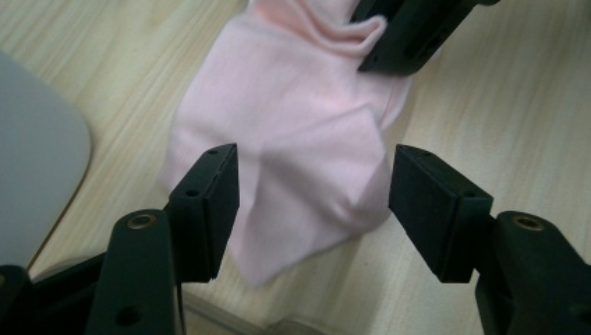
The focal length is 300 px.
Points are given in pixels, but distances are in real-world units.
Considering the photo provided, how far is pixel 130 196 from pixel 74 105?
0.056 metres

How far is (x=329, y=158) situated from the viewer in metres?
0.097

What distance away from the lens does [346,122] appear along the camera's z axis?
3.83 inches

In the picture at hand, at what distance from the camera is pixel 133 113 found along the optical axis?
0.144 metres

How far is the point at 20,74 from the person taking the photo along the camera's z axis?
0.101 metres

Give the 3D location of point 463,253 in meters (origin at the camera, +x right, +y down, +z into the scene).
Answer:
(0.041, 0.021, 0.073)

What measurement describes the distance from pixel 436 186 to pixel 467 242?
0.048 feet

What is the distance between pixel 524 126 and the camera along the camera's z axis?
142 mm

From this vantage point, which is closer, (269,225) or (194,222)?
(194,222)

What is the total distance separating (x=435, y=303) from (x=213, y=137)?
0.109m

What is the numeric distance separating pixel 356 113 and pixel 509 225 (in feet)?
0.169

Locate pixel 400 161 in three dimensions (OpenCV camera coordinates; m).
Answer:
(0.033, -0.002, 0.093)

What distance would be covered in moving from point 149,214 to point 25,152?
0.225 ft

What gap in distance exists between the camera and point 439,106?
0.476ft

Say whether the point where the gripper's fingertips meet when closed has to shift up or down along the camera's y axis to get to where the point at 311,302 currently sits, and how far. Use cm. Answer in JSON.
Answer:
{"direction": "down", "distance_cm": 4.7}

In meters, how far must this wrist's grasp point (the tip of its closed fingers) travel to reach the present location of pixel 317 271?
0.037

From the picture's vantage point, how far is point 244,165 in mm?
108

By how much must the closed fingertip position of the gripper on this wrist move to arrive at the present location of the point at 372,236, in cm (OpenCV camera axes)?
(2.3, 2.2, 1.5)

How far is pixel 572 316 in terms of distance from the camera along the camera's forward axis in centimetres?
4.7

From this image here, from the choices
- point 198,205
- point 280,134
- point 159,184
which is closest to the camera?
point 198,205

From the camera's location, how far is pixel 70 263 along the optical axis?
0.413ft

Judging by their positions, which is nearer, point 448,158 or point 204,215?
point 204,215

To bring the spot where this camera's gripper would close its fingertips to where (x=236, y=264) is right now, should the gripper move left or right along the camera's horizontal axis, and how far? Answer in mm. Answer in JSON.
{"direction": "left", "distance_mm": 34}

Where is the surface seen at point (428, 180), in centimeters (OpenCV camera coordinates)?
(3.5, 0.3, 8.0)

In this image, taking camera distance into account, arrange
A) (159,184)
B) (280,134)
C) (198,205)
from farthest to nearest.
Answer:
1. (159,184)
2. (280,134)
3. (198,205)

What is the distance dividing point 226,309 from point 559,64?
0.196 metres

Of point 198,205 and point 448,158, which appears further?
point 448,158
